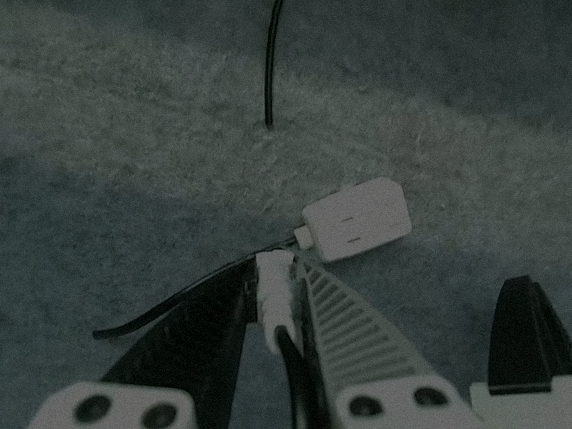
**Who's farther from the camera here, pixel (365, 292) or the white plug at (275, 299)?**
pixel (365, 292)

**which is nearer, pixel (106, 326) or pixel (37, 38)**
pixel (37, 38)

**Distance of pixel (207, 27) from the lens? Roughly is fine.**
roughly 7 inches

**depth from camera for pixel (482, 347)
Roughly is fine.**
roughly 10 inches

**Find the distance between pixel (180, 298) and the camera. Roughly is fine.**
roughly 9 inches

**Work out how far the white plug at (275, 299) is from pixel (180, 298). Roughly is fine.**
roughly 4 inches

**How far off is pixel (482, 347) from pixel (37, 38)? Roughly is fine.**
roughly 12 inches

